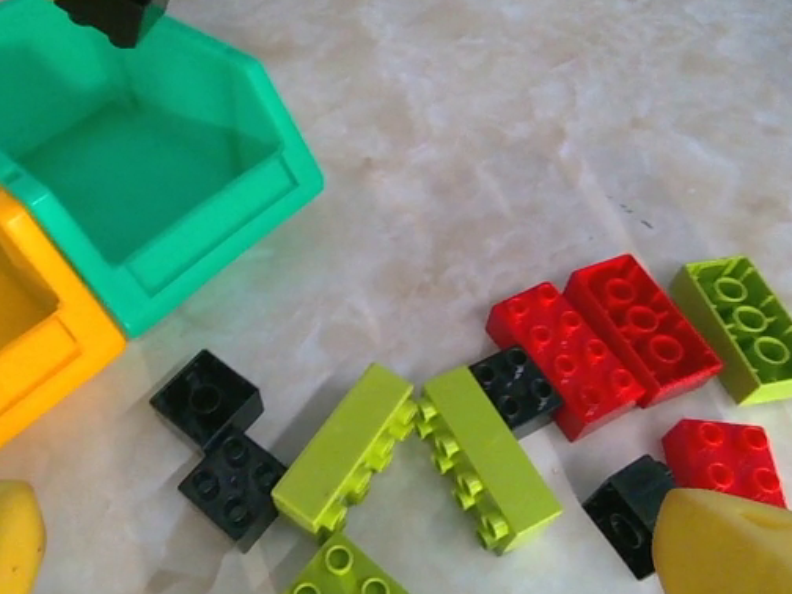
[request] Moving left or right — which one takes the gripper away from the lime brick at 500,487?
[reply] left
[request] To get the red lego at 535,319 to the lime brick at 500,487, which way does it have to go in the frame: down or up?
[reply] down
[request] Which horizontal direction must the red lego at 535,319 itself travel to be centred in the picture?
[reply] left
